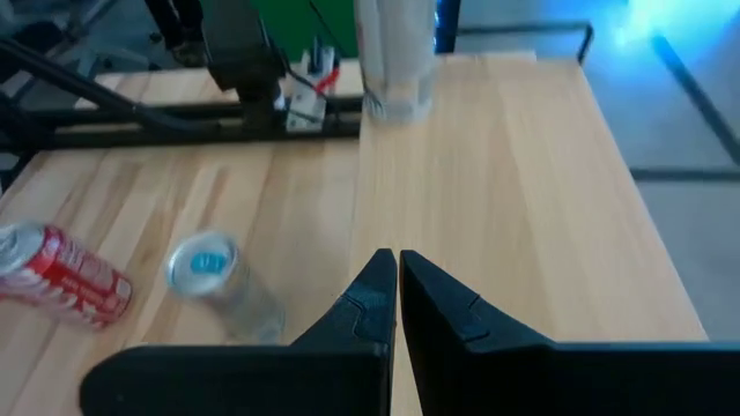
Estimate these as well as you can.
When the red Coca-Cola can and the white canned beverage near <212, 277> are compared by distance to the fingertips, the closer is the white canned beverage.
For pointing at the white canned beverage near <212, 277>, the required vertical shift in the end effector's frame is down.
